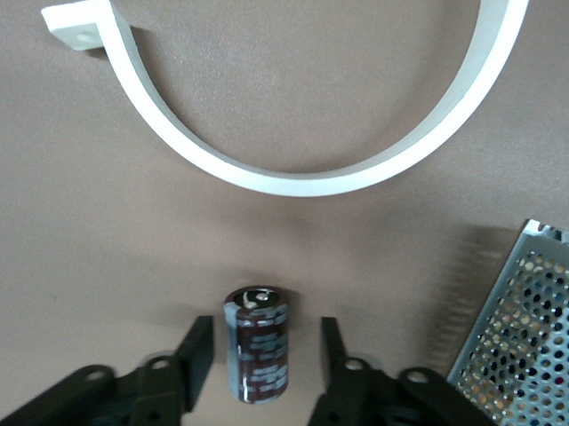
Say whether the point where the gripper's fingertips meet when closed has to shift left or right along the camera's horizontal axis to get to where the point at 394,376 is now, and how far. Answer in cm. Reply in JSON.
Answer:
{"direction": "right", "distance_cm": 6.8}

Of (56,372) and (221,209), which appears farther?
(56,372)

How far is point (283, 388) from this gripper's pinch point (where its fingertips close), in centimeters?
2.1

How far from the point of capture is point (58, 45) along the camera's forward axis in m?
0.150

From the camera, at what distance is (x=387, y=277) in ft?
0.563

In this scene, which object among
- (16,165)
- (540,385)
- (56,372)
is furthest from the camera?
(56,372)

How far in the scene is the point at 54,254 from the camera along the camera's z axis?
6.71 inches

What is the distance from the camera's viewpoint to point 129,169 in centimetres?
16.1

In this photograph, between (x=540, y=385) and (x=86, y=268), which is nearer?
(x=540, y=385)

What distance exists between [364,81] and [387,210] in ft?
0.197

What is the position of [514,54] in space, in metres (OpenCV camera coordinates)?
(0.099, -0.071, 0.149)

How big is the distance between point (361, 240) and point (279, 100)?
0.076 metres

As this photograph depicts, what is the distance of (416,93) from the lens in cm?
15.3

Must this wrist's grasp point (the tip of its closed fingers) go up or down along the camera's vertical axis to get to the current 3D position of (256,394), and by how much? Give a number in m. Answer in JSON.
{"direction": "down", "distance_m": 0.019}

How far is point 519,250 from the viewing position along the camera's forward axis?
0.165 m

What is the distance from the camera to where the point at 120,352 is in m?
0.182

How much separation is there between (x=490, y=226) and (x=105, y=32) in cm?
18.5

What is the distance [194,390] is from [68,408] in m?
0.046

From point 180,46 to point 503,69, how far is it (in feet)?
0.466

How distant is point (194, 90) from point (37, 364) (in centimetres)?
16.7

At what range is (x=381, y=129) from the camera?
15.6 cm

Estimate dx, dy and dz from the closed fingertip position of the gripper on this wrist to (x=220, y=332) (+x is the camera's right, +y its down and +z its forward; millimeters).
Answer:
(-25, -2, 15)

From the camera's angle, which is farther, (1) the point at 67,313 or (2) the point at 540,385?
(1) the point at 67,313

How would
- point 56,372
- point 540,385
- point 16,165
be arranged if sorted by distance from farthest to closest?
1. point 56,372
2. point 16,165
3. point 540,385

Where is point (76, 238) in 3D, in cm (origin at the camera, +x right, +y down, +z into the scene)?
(-10.4, 1.1, 16.8)

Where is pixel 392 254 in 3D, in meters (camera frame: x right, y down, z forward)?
(0.052, 0.018, 0.169)

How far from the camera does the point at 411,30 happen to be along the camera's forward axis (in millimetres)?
147
